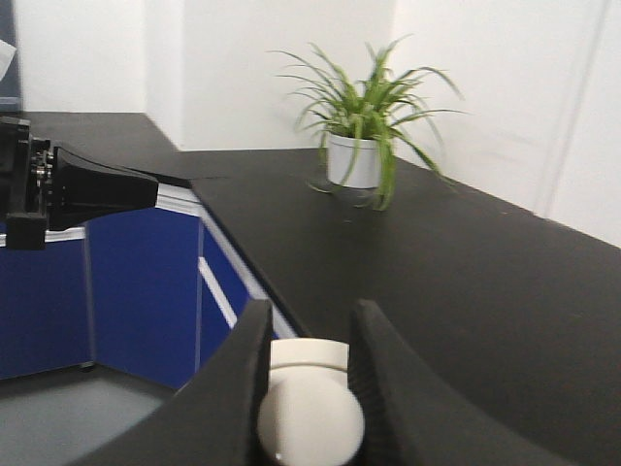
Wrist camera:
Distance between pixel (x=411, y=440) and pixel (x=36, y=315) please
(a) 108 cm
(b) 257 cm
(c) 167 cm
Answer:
(c)
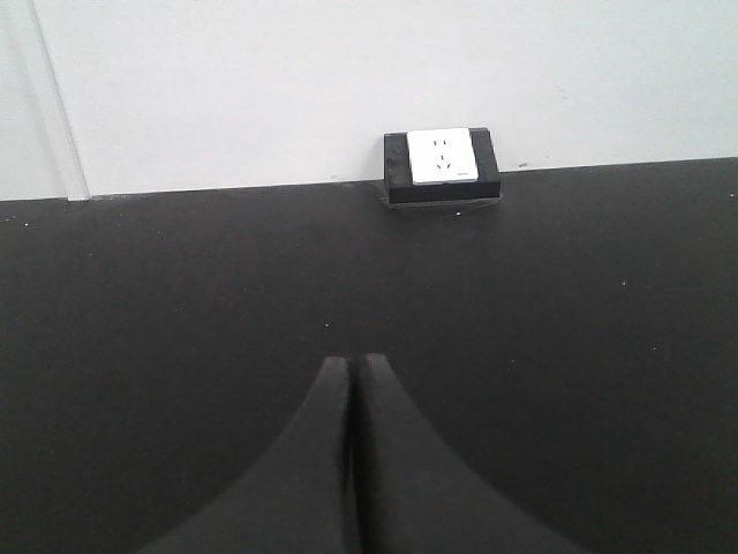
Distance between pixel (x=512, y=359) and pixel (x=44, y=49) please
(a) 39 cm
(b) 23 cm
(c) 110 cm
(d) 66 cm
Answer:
(d)
